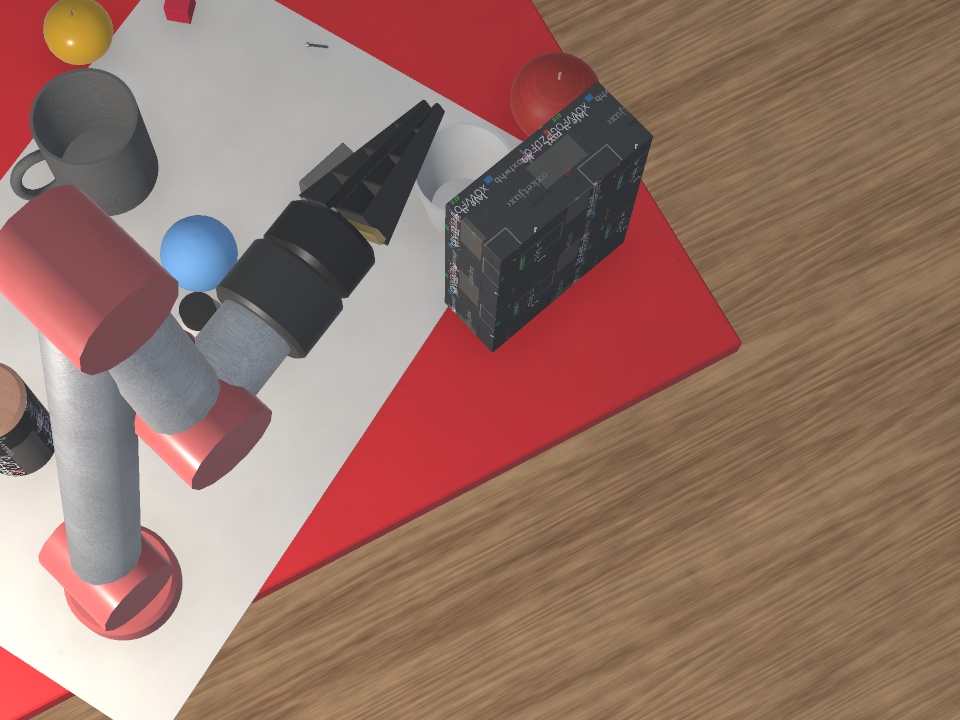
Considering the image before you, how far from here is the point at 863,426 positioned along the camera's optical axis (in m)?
2.289

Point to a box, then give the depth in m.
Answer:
[543, 215], 1.267 m

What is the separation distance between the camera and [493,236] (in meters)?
1.261

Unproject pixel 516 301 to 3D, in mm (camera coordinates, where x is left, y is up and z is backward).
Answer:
(-30, 49, -1382)

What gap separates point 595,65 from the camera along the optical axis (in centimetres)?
245.1

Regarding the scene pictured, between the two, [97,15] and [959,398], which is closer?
[97,15]

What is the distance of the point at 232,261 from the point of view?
56.65 inches

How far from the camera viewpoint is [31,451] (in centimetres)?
137.4

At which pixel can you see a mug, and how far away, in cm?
(91,132), 151.5 cm

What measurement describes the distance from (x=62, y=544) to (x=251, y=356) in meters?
0.310

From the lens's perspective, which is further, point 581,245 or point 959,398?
point 959,398

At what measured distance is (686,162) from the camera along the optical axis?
2.406 metres

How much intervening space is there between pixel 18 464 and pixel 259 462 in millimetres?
199

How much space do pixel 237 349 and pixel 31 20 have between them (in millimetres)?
642

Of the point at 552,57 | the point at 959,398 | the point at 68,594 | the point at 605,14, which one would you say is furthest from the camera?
the point at 605,14

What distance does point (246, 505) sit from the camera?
1.415m

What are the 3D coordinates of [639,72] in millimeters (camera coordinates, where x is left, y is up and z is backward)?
(-234, 422, -2449)

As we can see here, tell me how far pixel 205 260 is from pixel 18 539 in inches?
11.12

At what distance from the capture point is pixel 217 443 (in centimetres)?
103.4
